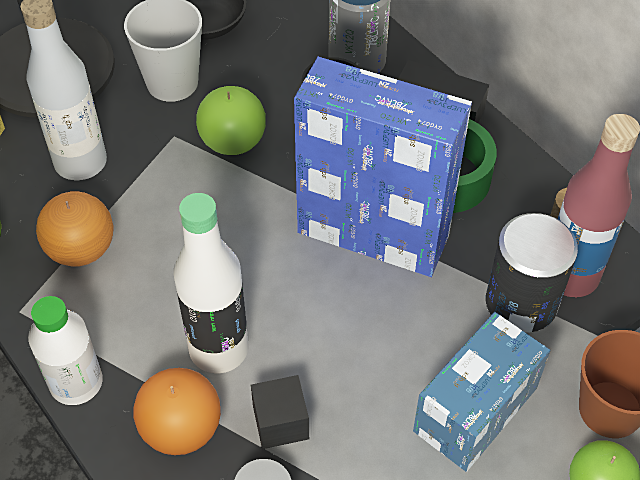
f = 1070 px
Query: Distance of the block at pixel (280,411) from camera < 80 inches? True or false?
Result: True.
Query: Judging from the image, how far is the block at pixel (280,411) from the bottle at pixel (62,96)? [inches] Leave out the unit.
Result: 15
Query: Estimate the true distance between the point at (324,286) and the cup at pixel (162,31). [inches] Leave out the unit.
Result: 15
